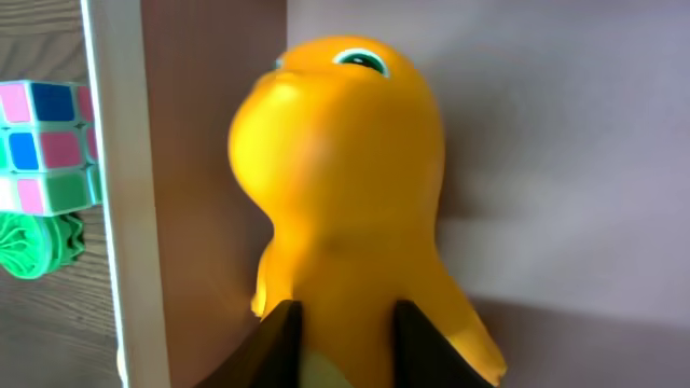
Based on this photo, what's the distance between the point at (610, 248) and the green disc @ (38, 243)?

29.3 centimeters

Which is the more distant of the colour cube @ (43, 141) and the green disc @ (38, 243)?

the green disc

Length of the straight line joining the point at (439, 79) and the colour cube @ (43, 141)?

16.6 centimeters

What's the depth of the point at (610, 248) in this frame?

13.1 centimeters

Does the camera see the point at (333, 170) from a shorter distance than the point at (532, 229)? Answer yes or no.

yes

